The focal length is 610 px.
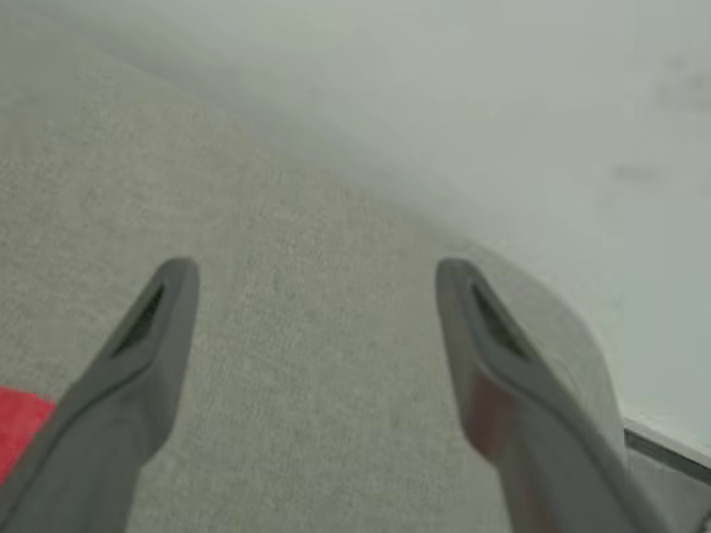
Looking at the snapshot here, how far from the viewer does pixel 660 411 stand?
2.604 feet

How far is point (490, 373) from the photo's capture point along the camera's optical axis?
85 millimetres

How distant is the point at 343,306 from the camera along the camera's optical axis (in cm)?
32.8

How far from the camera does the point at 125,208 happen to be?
0.288m

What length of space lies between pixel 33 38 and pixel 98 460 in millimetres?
338

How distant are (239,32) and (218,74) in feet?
0.158

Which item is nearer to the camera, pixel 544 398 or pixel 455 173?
pixel 544 398

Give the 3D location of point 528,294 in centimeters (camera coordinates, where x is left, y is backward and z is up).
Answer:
(-12.1, -43.8, -1.9)

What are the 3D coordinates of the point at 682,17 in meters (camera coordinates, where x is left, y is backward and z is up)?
(-0.226, -0.425, 0.174)

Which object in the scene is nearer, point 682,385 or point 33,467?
point 33,467

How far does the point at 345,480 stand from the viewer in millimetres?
275

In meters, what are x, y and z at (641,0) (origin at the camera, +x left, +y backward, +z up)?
(-0.197, -0.420, 0.185)

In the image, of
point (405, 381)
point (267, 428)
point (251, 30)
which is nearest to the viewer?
point (267, 428)

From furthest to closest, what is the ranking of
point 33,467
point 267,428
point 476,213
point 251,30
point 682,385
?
point 682,385, point 476,213, point 251,30, point 267,428, point 33,467

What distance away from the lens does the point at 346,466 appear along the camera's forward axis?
27.9 centimetres

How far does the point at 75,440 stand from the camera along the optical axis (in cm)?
7.1

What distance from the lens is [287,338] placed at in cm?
29.7

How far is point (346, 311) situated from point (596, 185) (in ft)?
1.061

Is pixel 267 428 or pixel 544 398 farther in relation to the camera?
pixel 267 428

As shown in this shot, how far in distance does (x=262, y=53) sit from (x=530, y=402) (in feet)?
1.566

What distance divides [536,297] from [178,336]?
38.6 centimetres

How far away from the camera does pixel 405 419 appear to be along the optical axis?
1.016 ft

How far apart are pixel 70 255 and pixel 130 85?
13.4cm
